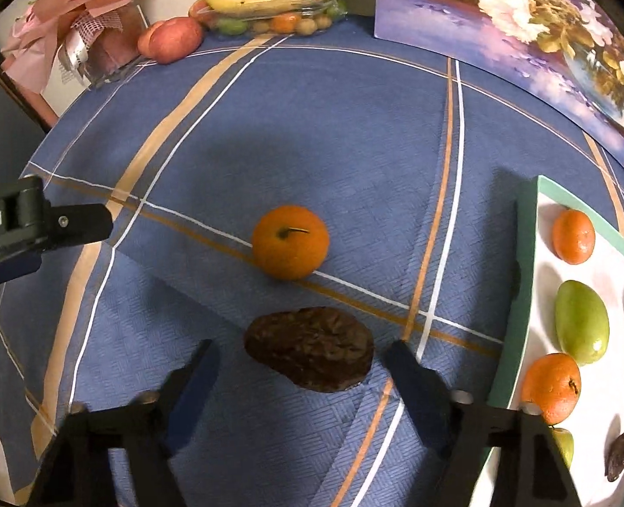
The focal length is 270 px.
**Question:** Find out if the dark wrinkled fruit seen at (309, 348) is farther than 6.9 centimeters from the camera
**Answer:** Yes

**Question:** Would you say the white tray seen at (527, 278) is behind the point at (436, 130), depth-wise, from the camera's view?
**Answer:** No

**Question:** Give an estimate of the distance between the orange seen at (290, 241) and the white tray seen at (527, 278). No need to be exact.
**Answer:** Around 12 centimeters

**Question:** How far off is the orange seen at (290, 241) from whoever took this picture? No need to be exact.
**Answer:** Around 12 centimeters

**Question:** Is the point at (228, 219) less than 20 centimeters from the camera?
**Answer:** Yes

